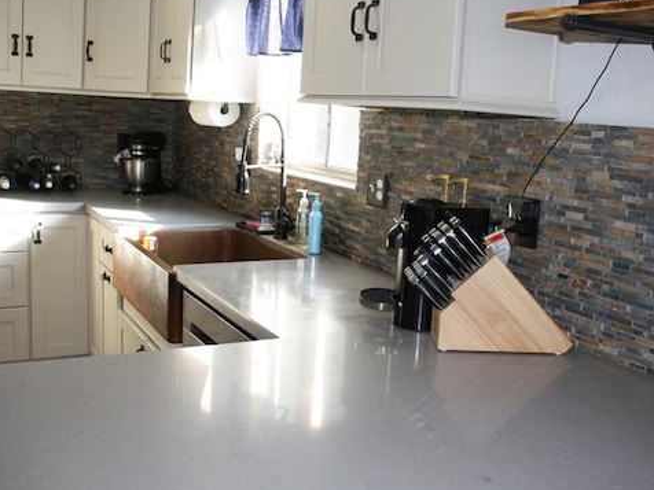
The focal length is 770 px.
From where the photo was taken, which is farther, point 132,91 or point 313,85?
point 132,91

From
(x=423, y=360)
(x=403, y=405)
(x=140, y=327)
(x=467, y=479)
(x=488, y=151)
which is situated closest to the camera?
(x=467, y=479)

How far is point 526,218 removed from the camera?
1.88 metres

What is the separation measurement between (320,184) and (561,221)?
133 cm

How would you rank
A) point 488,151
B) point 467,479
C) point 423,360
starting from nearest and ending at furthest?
point 467,479
point 423,360
point 488,151

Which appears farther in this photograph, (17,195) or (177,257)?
(17,195)

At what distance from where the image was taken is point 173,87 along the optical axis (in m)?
3.63

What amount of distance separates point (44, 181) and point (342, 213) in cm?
206

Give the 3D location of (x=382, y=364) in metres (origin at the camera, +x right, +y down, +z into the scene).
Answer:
(0.12, 0.25, 1.62)

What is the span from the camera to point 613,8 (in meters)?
1.32

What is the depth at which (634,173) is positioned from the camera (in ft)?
5.27

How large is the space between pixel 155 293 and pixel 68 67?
6.25 feet

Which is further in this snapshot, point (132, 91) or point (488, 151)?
point (132, 91)

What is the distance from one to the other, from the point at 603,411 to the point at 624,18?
2.39 feet

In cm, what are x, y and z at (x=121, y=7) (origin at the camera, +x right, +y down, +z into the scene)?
(-103, -120, 393)

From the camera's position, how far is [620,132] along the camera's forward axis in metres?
1.64

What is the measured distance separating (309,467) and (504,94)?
99 centimetres

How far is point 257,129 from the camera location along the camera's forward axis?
3.53 meters

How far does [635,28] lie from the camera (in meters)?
1.47

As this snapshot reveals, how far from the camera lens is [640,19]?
1.39 m

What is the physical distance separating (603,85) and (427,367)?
741 mm

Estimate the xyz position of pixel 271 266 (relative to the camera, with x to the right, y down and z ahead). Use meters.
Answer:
(-0.18, 0.07, 2.52)

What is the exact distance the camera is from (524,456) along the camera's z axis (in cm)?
122
